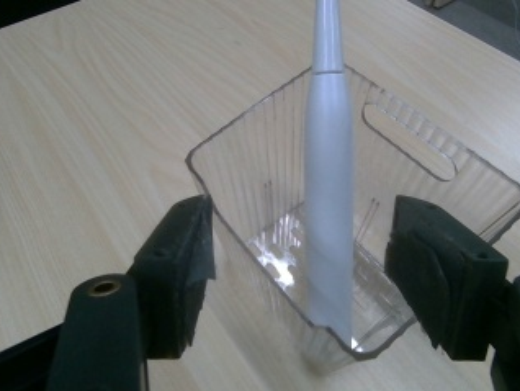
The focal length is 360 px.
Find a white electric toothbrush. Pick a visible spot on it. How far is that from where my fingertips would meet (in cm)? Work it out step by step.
Where the fingertips would meet: pixel (297, 216), depth ≈ 11.2 cm
White electric toothbrush: pixel (331, 187), depth ≈ 16.2 cm
Forward = object depth - fingertip depth = 16.2 - 11.2 = 5.0 cm
Right of the fingertips ≈ 1.9 cm
Down from the fingertips ≈ -1.0 cm
Total distance = sqrt(forward^2 + right^2 + down^2) = sqrt(5.0^2 + 1.9^2 + (-1.0)^2) = 5.4 cm
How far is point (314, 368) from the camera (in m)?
0.208
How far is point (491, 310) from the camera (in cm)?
7.1
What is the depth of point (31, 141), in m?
0.306
